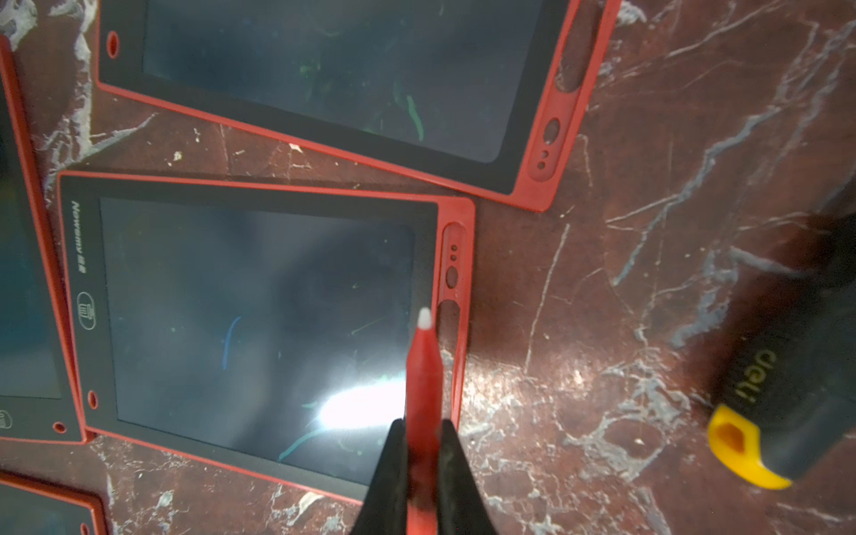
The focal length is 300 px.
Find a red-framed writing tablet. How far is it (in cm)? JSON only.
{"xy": [258, 324], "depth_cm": 15.0}
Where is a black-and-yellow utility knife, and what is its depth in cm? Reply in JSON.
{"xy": [765, 416], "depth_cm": 9.4}
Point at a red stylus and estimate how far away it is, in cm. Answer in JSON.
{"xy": [423, 371], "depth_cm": 7.2}
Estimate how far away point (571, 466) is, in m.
0.131
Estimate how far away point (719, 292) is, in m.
0.111
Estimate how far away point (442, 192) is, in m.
0.126
